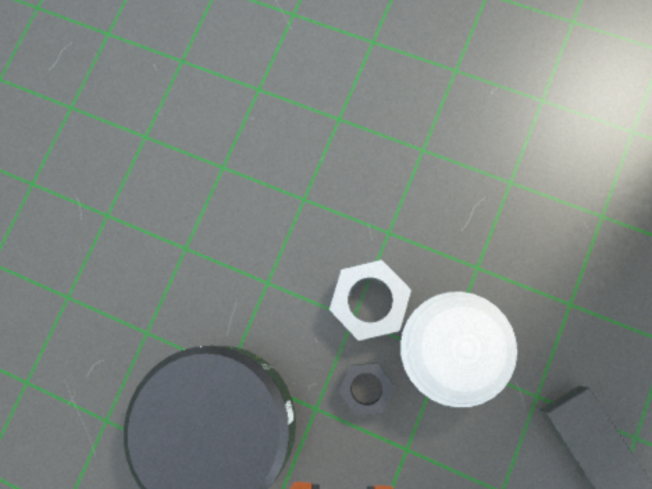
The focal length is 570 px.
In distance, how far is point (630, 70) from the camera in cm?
33.2

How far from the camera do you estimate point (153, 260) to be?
33.6 centimetres

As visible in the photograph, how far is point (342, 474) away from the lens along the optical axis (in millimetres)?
306

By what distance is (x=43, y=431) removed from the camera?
32.3 cm

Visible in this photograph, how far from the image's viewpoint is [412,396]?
31.0 cm

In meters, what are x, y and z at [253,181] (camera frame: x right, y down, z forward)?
(-0.043, -0.038, 0.339)

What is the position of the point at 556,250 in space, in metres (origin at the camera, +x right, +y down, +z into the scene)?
(0.129, 0.004, 0.317)

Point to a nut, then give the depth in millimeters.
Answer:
(370, 277), 303 millimeters

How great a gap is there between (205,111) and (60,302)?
0.143 meters

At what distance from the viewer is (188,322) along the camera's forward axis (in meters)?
0.327

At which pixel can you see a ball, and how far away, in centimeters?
(459,349), 25.7 centimeters

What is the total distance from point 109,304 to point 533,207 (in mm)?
251

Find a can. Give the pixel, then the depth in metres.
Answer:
[209, 431], 0.281 metres

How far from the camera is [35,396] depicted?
0.327 m

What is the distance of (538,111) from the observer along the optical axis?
0.332 metres

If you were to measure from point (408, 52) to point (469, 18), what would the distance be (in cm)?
4.2

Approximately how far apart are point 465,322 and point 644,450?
129mm
